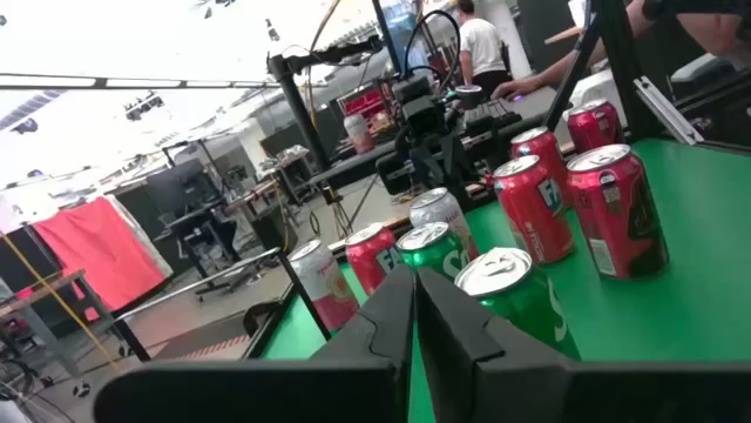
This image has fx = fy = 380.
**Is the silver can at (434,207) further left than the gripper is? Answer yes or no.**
No

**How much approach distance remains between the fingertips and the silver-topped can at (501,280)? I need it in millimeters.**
111

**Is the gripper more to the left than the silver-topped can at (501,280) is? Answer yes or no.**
Yes

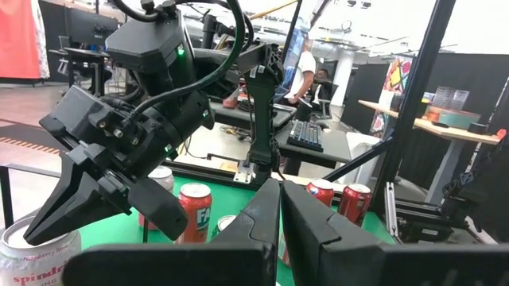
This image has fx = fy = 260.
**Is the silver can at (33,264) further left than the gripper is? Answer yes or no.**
Yes

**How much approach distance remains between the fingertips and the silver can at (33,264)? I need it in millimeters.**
90

